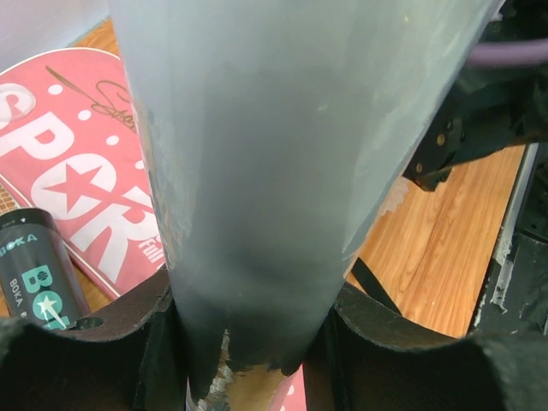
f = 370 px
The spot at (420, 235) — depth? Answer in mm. 450
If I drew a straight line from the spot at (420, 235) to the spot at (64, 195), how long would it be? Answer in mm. 438
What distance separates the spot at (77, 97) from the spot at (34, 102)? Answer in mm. 59
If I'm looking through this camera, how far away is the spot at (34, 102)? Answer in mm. 512
